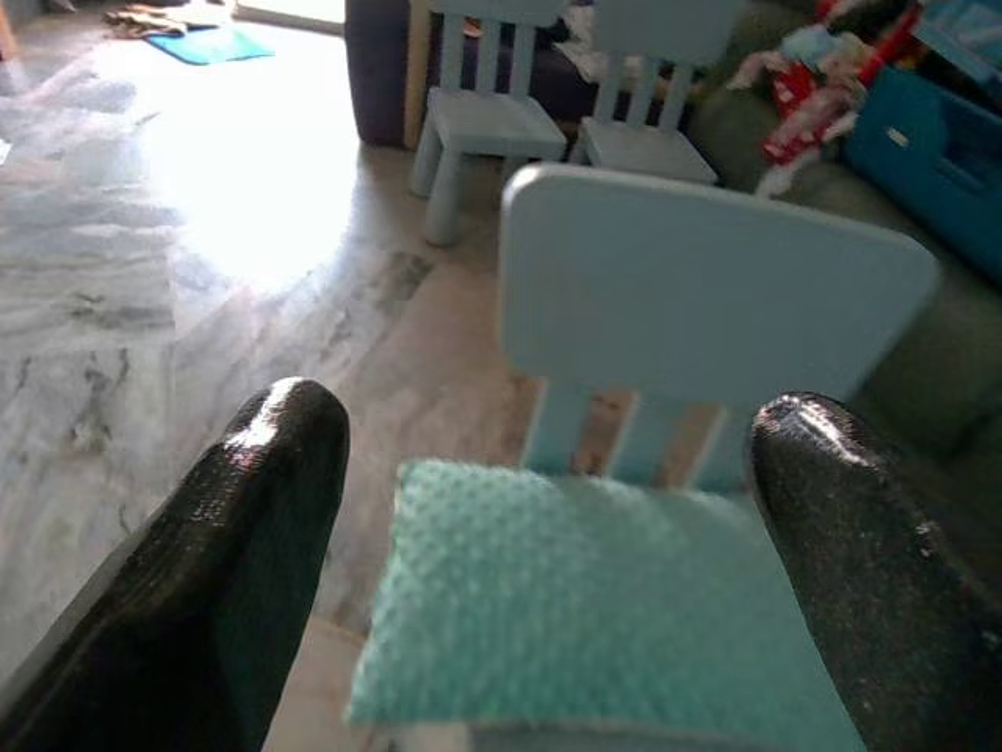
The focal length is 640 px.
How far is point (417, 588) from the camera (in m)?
0.51
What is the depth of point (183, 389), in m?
1.08
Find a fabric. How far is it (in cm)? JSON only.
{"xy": [540, 599], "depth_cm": 51.3}
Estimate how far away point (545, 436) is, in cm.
61.7
